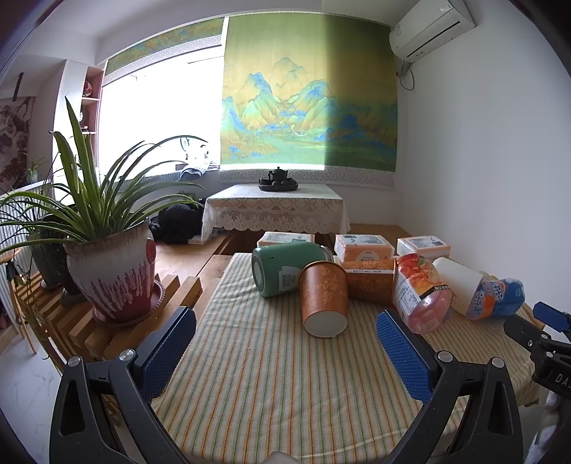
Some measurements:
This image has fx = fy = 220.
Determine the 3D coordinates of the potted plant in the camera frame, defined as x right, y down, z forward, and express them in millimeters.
(-228, 37, 223)
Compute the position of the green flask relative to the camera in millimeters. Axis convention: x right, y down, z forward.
(-7, 36, 313)
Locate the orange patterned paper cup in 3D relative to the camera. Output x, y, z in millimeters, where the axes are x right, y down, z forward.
(43, 65, 253)
